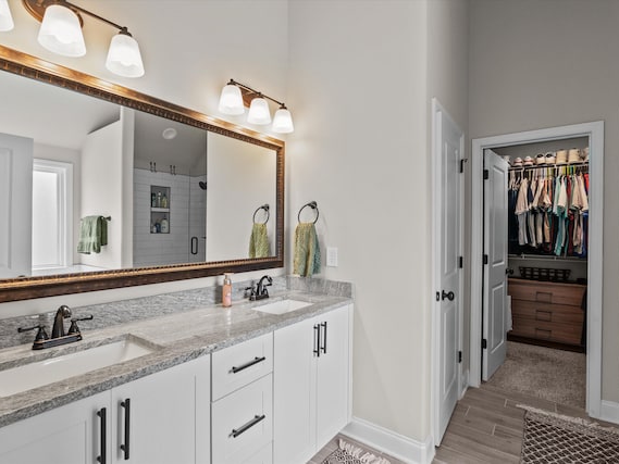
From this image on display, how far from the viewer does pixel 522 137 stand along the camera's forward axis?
9.69 feet

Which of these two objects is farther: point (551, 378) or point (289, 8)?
point (551, 378)

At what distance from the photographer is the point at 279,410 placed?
67.1 inches

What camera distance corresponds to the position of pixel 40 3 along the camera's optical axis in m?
1.30

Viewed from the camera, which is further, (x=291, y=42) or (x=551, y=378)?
(x=551, y=378)

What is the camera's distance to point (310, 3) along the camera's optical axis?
250cm

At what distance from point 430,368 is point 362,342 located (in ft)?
1.36

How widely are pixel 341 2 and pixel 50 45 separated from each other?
179 centimetres

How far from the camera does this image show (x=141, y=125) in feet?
5.68

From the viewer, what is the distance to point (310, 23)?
251 cm

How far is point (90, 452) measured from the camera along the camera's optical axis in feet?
3.27

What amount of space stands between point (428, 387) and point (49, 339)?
1924mm

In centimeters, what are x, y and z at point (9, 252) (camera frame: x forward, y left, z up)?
(125, 110, -8)

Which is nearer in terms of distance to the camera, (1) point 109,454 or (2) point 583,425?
(1) point 109,454

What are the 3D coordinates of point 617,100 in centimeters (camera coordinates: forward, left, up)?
(260, -217, 93)

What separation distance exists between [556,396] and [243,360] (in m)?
2.81

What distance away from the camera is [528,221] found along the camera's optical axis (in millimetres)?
4443

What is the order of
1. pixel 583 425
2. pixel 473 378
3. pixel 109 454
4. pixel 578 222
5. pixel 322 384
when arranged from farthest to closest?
pixel 578 222, pixel 473 378, pixel 583 425, pixel 322 384, pixel 109 454

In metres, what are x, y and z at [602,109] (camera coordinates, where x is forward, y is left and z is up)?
(2.65, -2.11, 0.89)

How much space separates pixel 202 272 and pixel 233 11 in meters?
1.61

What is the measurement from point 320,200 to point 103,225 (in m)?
1.36

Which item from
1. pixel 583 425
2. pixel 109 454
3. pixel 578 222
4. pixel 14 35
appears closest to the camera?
pixel 109 454

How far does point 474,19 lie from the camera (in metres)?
3.24
